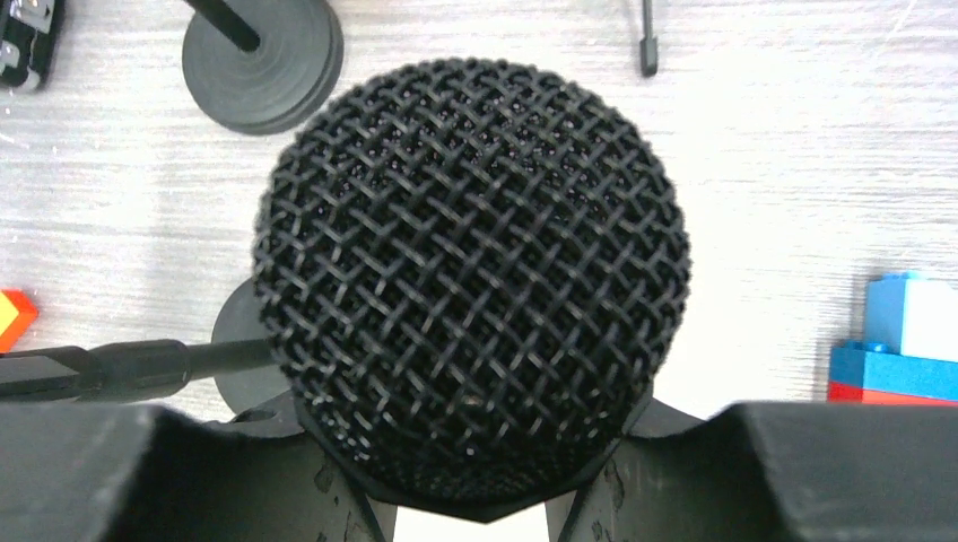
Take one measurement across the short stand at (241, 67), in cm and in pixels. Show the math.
Actual span ≈ 11.1 cm
Endpoints: (183, 67), (340, 67)
Span in the image = 340 - 183 = 157 px
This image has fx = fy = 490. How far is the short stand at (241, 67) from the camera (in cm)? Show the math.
Depth = focal length × actual span / span in the image = 490 × 11.1 / 157 = 34.6 cm
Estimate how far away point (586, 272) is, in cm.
6.5
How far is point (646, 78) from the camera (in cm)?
30.0
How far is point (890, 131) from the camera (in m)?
0.276
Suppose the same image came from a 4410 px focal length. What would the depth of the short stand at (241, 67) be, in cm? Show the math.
Depth = focal length × actual span / span in the image = 4410 × 11.1 / 157 = 311.8 cm
